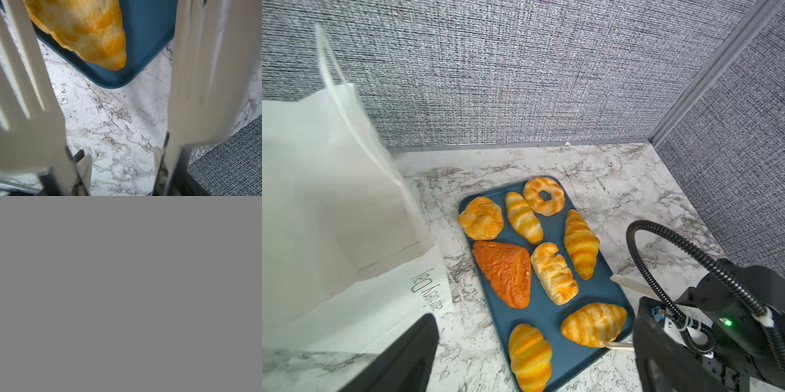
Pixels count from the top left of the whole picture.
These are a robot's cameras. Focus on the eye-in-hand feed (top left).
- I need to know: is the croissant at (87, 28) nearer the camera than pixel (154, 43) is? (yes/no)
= Yes.
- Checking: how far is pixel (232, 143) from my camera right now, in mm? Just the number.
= 413
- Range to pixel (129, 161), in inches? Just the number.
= 9.9
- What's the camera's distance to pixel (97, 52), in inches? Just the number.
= 3.7
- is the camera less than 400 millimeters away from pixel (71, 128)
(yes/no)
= Yes.
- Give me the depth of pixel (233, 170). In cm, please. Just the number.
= 37.3
